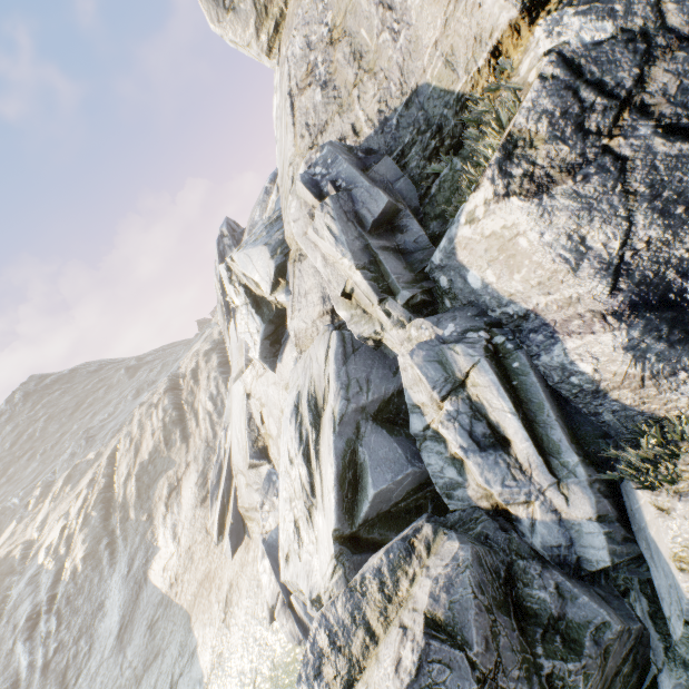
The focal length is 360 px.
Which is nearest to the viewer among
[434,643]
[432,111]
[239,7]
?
[434,643]

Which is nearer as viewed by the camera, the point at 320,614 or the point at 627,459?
the point at 627,459

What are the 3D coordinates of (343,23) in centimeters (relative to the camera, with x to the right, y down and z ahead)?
(-3, -744, 817)

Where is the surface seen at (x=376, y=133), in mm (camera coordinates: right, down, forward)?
(670, -4425, 7399)

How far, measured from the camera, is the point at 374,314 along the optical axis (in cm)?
666

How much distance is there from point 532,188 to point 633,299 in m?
1.77

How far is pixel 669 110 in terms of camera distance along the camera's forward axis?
364cm

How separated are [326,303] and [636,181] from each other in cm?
640

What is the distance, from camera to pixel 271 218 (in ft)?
44.4

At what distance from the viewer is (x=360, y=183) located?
20.8 ft

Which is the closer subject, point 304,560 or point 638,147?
point 638,147

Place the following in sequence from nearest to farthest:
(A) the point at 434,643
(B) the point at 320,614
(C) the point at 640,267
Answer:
(A) the point at 434,643, (C) the point at 640,267, (B) the point at 320,614

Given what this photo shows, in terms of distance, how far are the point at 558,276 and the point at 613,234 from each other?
0.68m

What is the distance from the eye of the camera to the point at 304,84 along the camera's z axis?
31.6 ft

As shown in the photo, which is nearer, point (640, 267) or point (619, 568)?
point (640, 267)

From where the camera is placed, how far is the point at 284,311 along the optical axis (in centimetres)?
1213

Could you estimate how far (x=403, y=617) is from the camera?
4189 mm

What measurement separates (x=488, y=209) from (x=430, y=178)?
199 centimetres

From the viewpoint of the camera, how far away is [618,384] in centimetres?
400

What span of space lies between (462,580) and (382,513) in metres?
2.41

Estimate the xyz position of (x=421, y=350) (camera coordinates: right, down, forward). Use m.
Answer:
(1.16, 0.08, 5.42)

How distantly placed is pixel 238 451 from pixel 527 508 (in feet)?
48.6

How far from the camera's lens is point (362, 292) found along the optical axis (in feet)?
21.4
